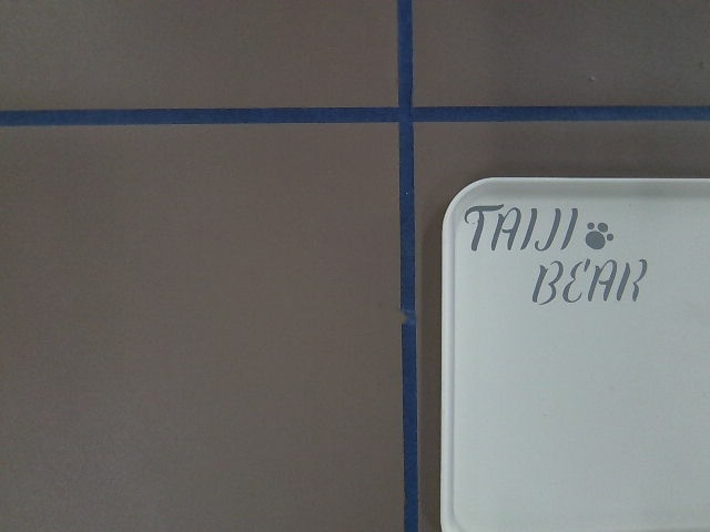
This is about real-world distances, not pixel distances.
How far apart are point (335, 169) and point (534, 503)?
27.2 cm

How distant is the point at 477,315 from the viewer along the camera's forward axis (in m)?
0.354

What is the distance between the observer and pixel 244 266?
13.64 inches

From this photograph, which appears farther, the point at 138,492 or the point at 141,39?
the point at 138,492

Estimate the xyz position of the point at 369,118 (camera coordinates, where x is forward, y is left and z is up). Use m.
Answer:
(0.343, -0.010, 0.101)

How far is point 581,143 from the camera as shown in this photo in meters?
0.351

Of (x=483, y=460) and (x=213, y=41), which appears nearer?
(x=213, y=41)

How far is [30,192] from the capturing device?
1.102ft

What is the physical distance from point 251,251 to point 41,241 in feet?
0.449

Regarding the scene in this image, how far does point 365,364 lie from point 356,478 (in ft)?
0.266

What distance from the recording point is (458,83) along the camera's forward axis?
0.345m

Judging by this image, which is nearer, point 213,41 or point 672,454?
point 213,41

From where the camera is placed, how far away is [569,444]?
0.363 m

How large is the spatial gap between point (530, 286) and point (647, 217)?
0.307 ft

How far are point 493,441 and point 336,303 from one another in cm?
14.6

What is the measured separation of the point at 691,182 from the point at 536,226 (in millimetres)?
110

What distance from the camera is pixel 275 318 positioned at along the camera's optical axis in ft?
1.148

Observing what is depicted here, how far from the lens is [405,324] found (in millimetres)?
354

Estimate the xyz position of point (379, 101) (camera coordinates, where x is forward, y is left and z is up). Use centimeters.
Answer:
(34.3, -1.6, 11.2)

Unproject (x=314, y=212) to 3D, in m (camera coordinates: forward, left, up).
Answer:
(0.346, 0.028, 0.038)

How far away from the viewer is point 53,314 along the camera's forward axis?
342mm
